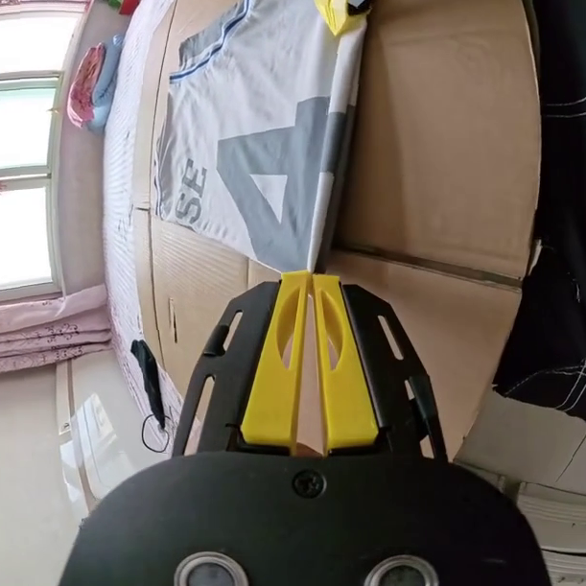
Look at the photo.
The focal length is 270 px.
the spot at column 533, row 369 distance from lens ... 16.0 centimeters
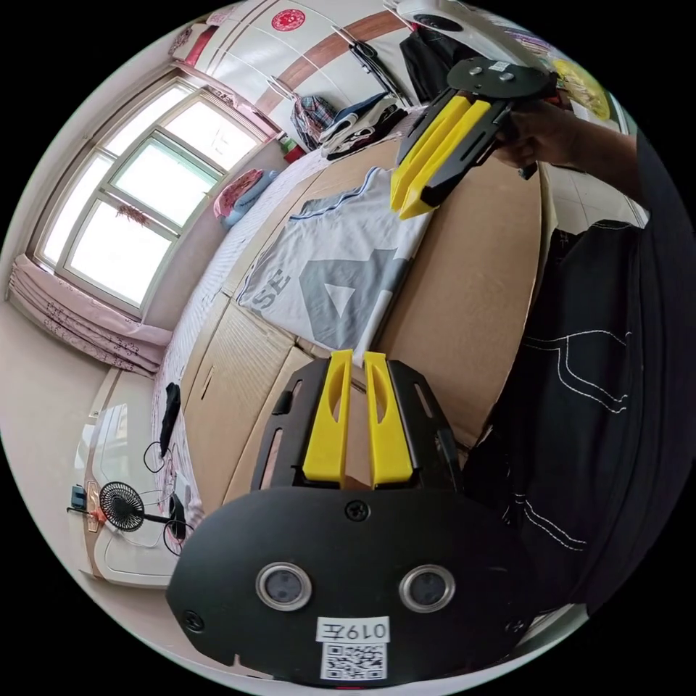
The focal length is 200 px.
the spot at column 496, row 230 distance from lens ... 22.7 centimeters
